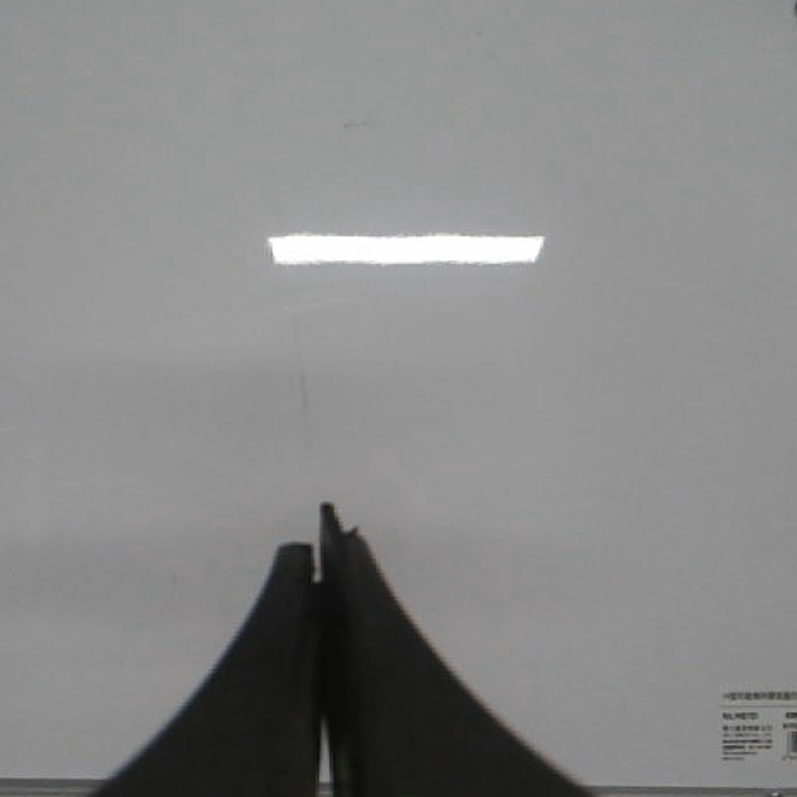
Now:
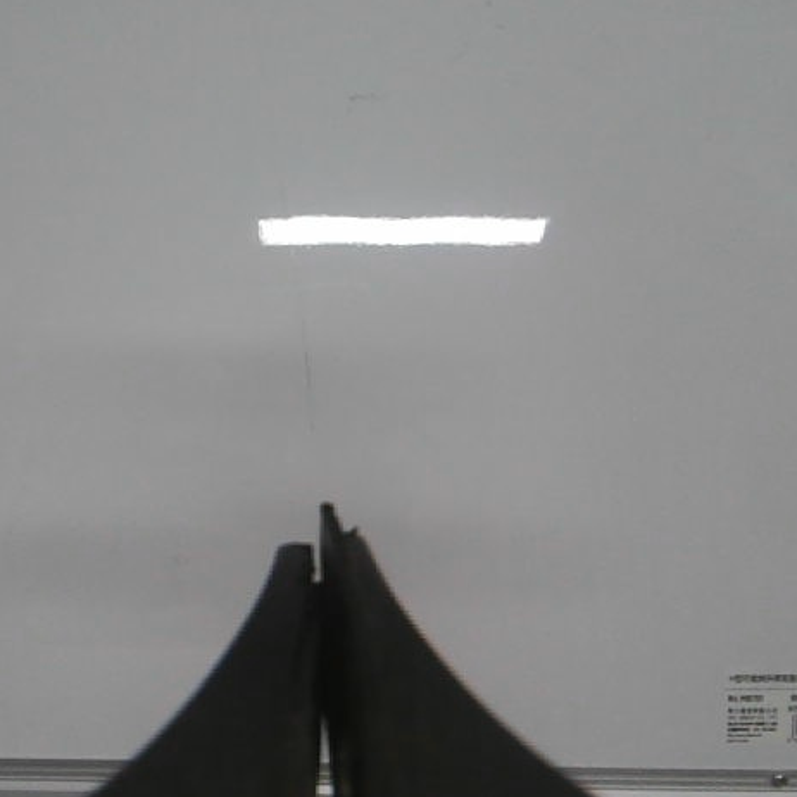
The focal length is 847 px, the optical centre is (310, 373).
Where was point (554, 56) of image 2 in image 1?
[548, 77]
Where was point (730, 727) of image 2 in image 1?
[725, 744]
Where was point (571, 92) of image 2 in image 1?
[565, 113]
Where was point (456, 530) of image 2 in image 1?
[452, 547]
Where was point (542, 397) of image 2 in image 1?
[537, 414]
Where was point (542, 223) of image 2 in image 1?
[538, 241]
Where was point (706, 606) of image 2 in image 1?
[701, 623]
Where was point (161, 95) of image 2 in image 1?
[159, 115]
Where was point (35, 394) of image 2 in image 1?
[32, 411]
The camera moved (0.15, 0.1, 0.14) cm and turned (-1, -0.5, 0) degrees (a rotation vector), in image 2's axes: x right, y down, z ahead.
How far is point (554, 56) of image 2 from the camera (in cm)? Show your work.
Same point in image 1: (548, 77)
Lens distortion: small
With the camera's turn undone = (548, 77) rotated by (1, 0.5, 0) degrees = (558, 60)
Shift in x = 558 − 554 = 4 px, too small to triangulate
Depth ≈ 29.7 cm
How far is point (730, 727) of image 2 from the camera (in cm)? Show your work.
Same point in image 1: (725, 744)
Lens distortion: small
With the camera's turn undone = (725, 744) rotated by (1, 0.5, 0) degrees = (731, 728)
Shift in x = 731 − 730 = 1 px, too small to triangulate
Depth ≈ 31.8 cm
